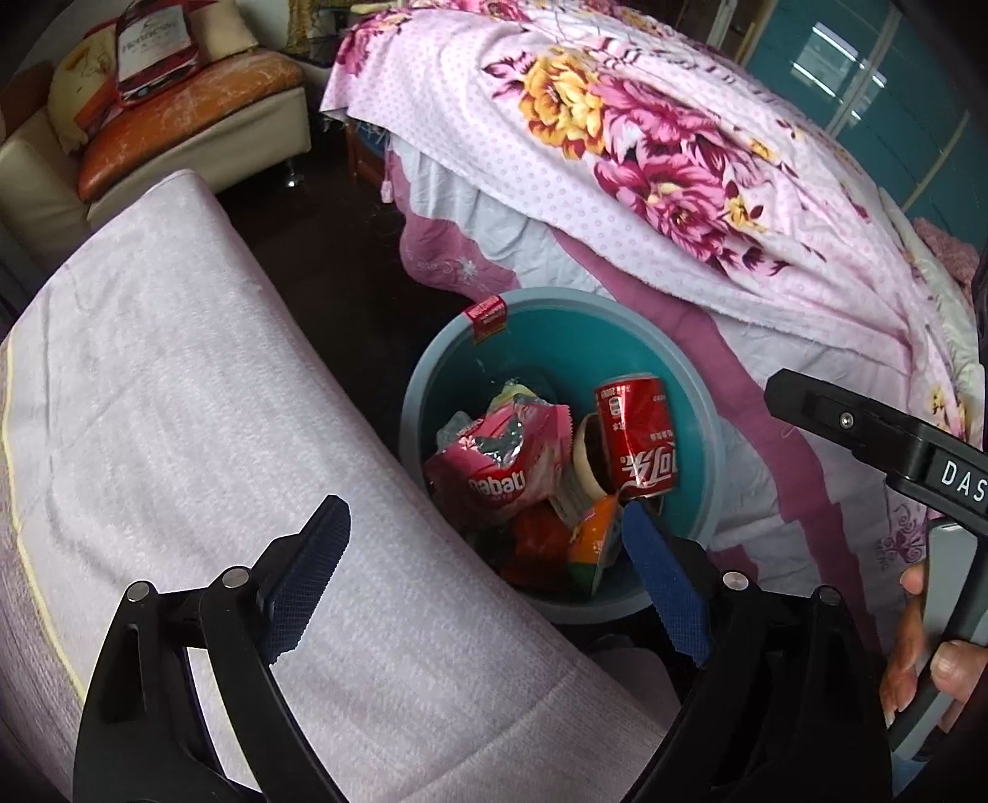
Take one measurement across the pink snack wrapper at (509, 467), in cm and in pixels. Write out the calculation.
Actual size ≈ 6.1 cm
Opposite edges: (479, 419), (532, 504)
Size in pixels = √((532 − 479)² + (504 − 419)²) = 100 px
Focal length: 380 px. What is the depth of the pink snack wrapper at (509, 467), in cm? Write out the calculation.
Distance = focal length × actual size ÷ size in pixels = 380 × 6.1 ÷ 100 = 23.2 cm
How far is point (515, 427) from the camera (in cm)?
22.3
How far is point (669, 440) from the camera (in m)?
0.28
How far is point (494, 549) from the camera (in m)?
0.23
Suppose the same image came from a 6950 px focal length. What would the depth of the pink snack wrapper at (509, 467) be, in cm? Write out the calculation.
Distance = focal length × actual size ÷ size in pixels = 6950 × 6.1 ÷ 100 = 423.9 cm
